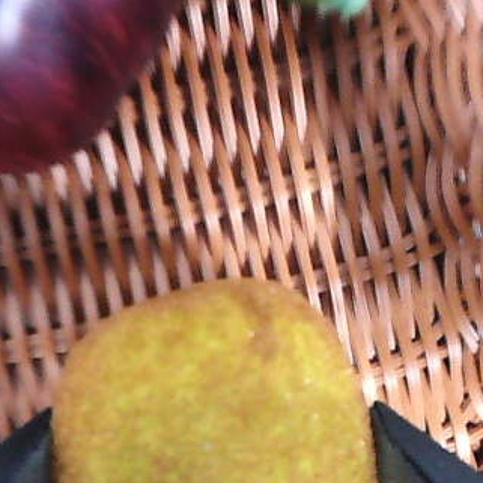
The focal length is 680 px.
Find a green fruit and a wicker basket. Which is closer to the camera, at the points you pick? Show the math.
Green fruit: pixel (217, 477), depth ≈ 9.8 cm
Wicker basket: pixel (452, 163), depth ≈ 13.9 cm
Depths: 9.8 < 13.9
Closer: green fruit
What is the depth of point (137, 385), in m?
0.103
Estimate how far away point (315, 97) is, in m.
0.145
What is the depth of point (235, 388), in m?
0.102
